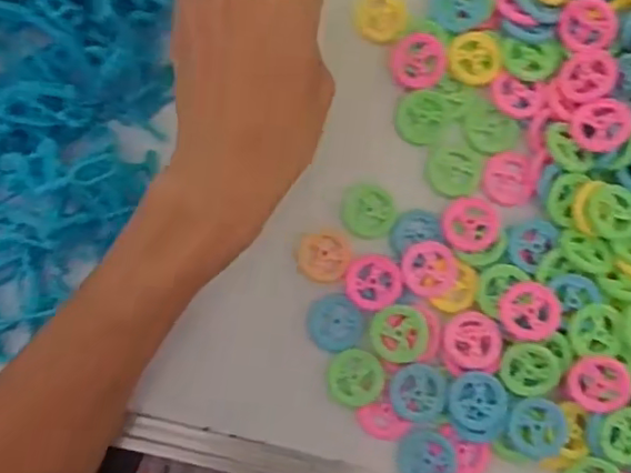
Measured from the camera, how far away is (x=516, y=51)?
1.195 ft

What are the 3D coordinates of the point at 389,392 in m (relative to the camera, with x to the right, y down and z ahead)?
(0.039, 0.082, 0.346)

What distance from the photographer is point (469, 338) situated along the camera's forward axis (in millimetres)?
345

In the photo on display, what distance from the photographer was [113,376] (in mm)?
292

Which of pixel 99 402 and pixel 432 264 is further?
pixel 432 264

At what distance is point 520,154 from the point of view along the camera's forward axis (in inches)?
14.21

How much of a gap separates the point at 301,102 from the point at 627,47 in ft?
0.623

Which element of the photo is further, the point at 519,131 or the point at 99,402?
the point at 519,131

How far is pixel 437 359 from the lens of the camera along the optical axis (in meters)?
0.346

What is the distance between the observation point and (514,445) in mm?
342

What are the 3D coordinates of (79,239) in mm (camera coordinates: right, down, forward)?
(-126, 1, 355)

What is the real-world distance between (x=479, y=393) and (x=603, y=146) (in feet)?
0.477

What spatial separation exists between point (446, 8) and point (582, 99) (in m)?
0.090

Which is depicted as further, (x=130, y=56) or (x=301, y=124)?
(x=130, y=56)

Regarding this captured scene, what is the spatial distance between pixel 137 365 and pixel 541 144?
23.7 cm

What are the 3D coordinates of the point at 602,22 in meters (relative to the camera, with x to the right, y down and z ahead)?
(0.152, -0.113, 0.348)

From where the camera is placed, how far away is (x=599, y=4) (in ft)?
1.147

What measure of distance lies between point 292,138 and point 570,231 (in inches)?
6.54

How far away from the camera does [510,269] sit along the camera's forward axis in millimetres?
352

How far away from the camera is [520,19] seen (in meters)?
0.363

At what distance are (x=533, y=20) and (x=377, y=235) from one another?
0.483 feet
